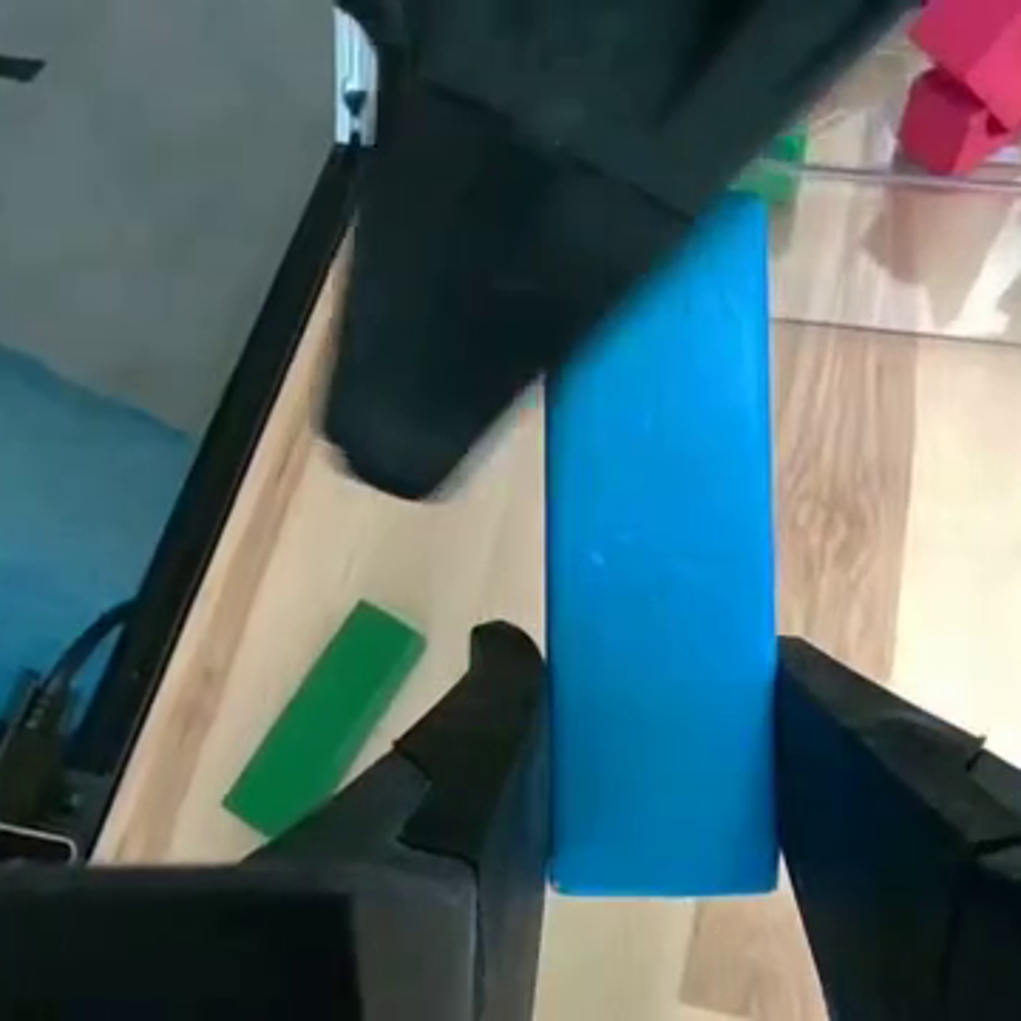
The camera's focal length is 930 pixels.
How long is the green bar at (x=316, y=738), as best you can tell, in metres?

0.073 m

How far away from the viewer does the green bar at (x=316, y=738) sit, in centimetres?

27.9 cm

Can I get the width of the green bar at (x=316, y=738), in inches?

1.0 in

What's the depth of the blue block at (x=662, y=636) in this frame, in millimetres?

98 mm

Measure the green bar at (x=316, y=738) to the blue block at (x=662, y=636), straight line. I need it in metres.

0.209 m

